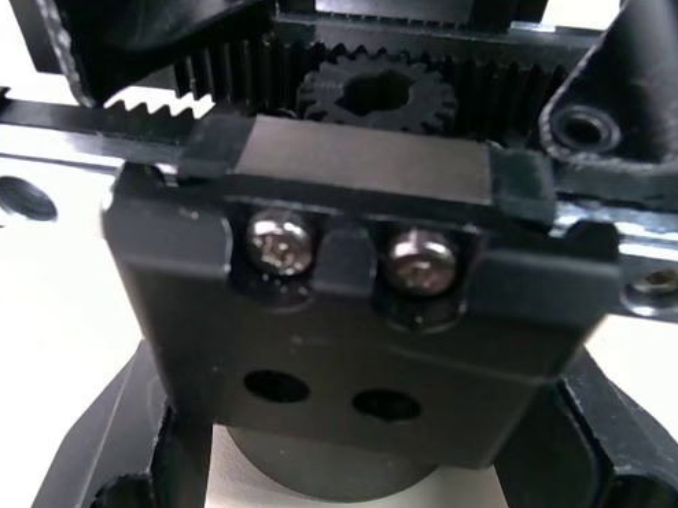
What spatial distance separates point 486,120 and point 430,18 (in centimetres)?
1.3

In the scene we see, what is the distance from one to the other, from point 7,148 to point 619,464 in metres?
0.071

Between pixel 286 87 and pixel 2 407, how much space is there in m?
0.079

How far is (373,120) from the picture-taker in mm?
55

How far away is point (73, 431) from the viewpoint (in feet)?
0.201

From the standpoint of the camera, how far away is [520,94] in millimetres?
64

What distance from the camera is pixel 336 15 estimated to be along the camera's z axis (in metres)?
0.065

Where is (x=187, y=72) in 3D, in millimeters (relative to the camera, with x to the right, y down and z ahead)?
(-18, -21, 64)

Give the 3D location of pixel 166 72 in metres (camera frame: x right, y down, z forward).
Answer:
(-0.020, -0.021, 0.063)

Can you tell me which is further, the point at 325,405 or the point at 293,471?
the point at 293,471

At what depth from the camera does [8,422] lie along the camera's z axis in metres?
0.092

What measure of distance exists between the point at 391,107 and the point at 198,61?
0.023 meters

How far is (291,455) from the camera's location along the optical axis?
7.5 cm

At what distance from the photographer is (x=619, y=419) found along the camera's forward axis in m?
0.064

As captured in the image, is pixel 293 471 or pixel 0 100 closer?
pixel 0 100

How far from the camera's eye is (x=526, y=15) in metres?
0.067

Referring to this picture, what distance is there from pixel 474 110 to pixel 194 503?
6.1cm

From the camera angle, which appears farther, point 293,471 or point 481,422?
point 293,471

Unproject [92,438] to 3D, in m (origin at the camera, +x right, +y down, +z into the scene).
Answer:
(-0.029, 0.021, 0.060)

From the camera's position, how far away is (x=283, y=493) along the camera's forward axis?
89mm

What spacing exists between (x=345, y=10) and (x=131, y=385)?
0.053 meters
